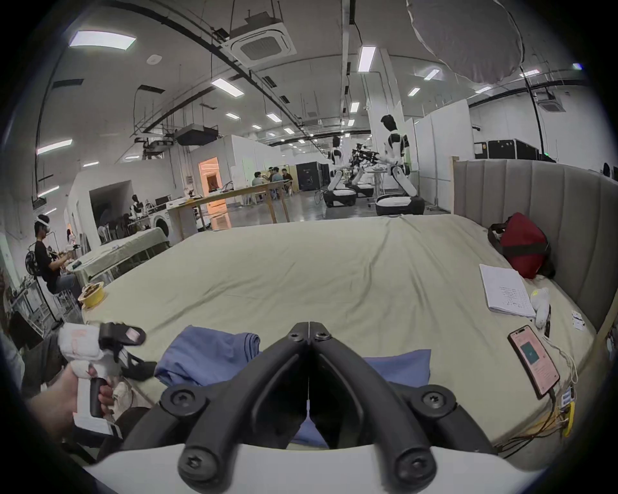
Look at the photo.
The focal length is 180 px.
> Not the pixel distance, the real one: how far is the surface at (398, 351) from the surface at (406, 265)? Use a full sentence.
The actual distance between the surface at (398, 351) and the surface at (406, 265) is close to 31.0 cm.
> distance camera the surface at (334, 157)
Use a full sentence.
In camera coordinates, the surface at (334, 157) has a depth of 349.4 cm.
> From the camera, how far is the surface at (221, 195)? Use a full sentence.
Looking through the camera, the surface at (221, 195) is about 203.1 cm away.
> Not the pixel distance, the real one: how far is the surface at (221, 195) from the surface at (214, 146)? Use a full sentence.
The vector from the surface at (221, 195) to the surface at (214, 146) has a length of 614.9 cm.
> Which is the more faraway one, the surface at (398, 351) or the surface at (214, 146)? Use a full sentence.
Of the surface at (398, 351) and the surface at (214, 146), the one farther from the camera is the surface at (214, 146).
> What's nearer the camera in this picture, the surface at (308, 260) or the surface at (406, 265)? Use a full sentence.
Comparing the surface at (308, 260) and the surface at (406, 265), the smaller distance from the camera belongs to the surface at (406, 265).
